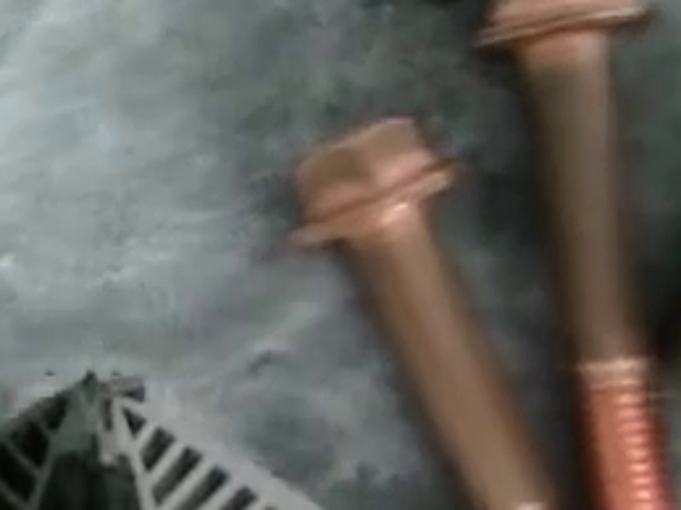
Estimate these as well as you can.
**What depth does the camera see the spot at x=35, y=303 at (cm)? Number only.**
13.6

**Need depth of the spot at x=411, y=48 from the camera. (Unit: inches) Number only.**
5.5

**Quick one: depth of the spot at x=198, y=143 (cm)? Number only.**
13.8

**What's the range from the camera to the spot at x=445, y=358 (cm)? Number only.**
13.1

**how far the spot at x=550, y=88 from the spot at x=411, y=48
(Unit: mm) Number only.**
18

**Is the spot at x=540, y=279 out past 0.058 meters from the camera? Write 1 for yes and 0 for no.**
1

